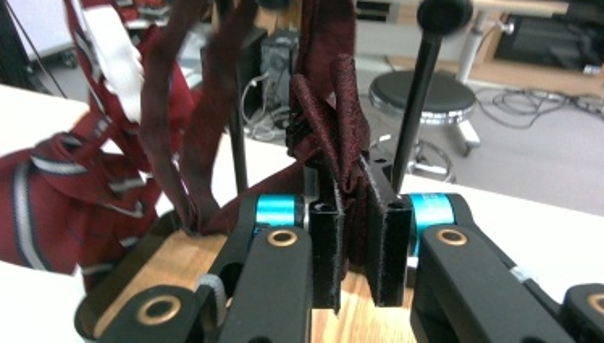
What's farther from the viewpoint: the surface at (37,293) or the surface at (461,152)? The surface at (461,152)
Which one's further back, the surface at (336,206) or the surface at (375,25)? The surface at (375,25)
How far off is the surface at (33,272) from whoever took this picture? Approx. 0.8 ft
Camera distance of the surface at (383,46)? Approx. 5.4 ft
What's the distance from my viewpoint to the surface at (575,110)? Approx. 6.3 ft
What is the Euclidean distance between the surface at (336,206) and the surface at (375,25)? Approx. 5.5 ft
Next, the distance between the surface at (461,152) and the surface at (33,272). Approx. 5.2 ft
